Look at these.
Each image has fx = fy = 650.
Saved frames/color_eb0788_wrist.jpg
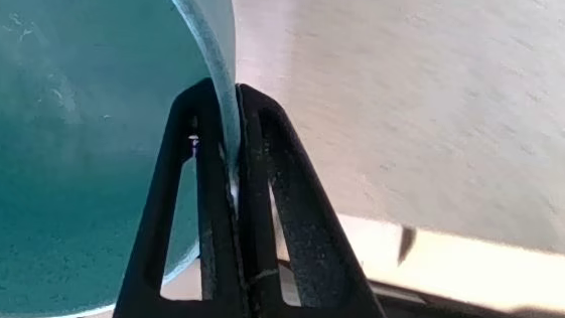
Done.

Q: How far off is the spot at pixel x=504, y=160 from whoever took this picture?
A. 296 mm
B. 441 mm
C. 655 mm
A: B
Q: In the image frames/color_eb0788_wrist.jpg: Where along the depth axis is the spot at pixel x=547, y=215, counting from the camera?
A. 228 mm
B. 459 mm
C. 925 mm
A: B
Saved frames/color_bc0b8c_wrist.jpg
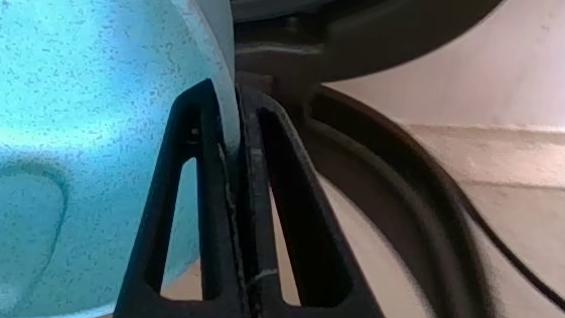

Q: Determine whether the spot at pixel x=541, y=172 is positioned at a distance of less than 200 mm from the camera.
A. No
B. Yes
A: A
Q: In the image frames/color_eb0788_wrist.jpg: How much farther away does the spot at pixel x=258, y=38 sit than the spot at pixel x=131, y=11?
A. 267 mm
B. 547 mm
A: A
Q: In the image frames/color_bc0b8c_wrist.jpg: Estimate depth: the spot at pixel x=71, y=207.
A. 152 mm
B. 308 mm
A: A
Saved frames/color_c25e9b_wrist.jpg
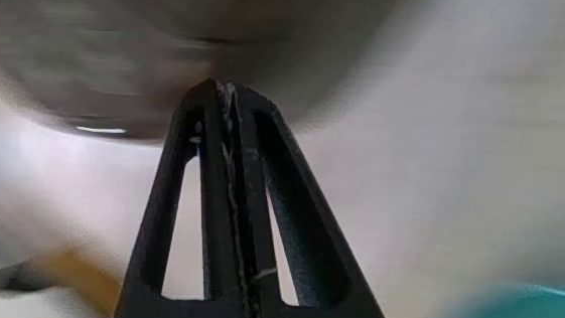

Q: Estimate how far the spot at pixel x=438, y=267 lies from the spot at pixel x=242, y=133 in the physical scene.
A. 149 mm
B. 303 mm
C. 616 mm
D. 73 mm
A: B
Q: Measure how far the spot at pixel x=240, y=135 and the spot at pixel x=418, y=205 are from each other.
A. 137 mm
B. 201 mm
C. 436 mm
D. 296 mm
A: D
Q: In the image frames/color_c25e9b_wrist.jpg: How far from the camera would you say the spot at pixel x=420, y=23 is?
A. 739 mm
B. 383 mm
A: B
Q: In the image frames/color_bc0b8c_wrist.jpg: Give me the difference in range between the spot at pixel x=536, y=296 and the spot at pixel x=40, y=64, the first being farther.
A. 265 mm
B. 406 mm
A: A
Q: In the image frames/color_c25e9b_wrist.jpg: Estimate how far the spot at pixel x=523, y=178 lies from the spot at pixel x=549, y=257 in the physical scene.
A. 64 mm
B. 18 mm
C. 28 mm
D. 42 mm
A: D
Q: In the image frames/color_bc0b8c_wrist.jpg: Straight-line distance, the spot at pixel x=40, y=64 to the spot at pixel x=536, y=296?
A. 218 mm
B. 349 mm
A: B
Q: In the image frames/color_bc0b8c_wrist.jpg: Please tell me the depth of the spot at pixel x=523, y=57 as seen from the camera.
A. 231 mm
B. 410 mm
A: B
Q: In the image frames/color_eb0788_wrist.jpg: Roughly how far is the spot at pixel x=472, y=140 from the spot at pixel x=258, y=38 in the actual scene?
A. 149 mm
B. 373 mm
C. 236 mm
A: A
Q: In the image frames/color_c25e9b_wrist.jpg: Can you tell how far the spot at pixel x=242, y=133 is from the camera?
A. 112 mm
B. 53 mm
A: A
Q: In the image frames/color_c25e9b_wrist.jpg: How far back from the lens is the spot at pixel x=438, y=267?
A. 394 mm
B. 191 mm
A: A
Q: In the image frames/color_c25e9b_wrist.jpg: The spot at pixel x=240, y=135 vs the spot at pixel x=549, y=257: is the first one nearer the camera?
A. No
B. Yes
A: B
